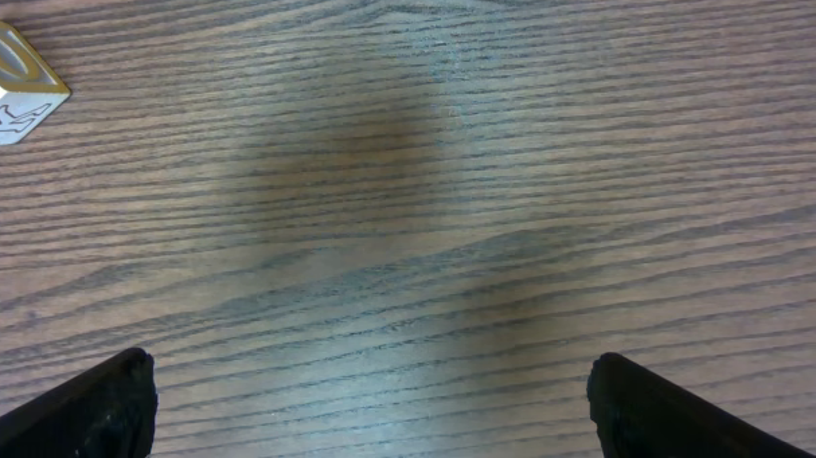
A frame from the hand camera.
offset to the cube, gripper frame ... 11.3 centimeters to the left, 5.1 centimeters up, 6.2 centimeters forward.
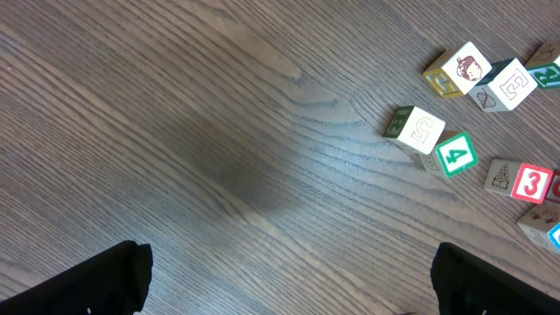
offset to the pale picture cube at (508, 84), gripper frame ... 18.3 centimeters to the right, 2.6 centimeters up, 15.8 centimeters forward.
